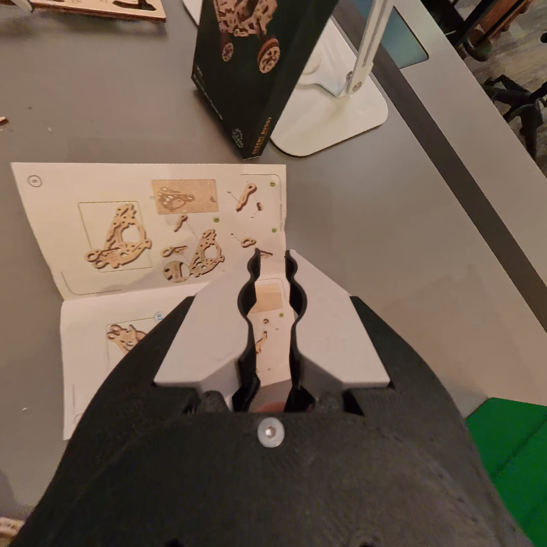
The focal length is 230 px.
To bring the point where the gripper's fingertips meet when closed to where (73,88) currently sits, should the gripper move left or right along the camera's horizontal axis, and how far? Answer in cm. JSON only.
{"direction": "left", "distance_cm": 16.9}

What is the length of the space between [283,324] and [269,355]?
0.027m

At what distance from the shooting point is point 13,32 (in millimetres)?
190

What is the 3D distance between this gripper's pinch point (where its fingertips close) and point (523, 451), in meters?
0.228

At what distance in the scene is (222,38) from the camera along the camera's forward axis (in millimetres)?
168

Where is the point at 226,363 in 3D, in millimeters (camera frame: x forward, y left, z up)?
(68, 14, -26)

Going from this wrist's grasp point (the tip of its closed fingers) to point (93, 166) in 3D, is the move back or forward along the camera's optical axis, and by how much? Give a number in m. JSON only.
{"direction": "back", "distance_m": 0.022}

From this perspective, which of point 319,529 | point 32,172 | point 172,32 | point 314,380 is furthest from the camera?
point 172,32

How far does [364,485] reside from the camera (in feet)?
0.138

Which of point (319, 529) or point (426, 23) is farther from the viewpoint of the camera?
point (426, 23)

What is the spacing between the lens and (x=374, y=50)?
20.9 centimetres

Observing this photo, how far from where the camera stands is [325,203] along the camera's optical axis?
0.763 ft

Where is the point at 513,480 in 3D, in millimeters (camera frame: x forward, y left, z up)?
(148, -155, -134)

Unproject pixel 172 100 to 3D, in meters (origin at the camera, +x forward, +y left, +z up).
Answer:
(0.214, 0.094, 0.161)

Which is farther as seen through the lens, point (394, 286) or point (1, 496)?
point (394, 286)

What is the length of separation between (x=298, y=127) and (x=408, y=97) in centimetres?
17.8

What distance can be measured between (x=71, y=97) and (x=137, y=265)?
0.162 meters

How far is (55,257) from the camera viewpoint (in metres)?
0.144

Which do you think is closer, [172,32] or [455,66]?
[172,32]

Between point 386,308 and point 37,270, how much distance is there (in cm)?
28.5

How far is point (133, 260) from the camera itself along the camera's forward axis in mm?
158

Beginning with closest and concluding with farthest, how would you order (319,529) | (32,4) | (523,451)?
(319,529) < (523,451) < (32,4)

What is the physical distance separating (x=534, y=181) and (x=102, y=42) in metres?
0.548

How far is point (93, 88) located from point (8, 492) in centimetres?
29.4

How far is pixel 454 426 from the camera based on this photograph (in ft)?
0.178

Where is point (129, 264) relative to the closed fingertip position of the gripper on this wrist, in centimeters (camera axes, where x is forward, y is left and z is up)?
(0.7, 10.0, -0.9)

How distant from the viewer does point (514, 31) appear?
178.6cm
